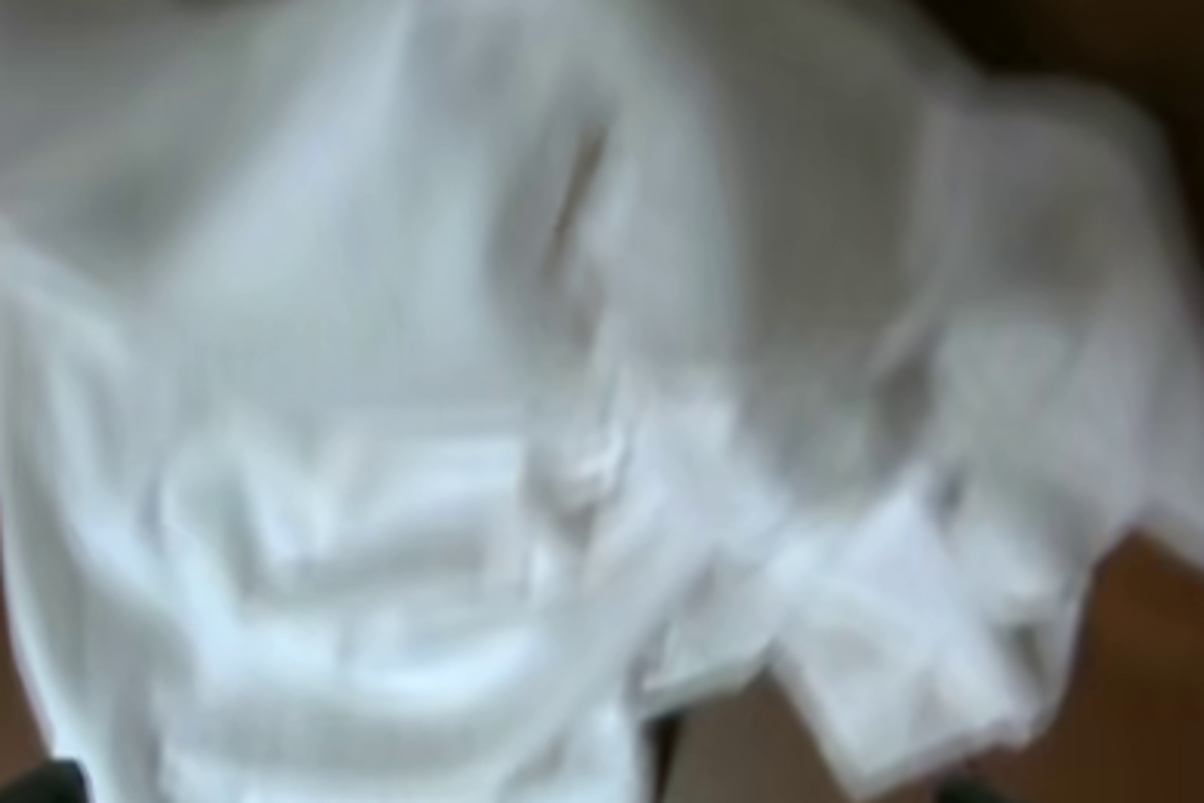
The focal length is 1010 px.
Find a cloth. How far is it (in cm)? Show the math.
Position in the image: (609, 356)
Opposite edges: (8, 589), (1158, 212)
Apparent size = √((1158 − 8)² + (589 − 212)²) = 1210 px
Actual size ≈ 34.4 cm
Distance from the camera = focal length × actual size / apparent size = 1010 × 34.4 / 1210 = 28.7 cm
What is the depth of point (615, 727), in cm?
27.1
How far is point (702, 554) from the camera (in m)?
0.26
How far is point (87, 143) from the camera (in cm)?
31.6
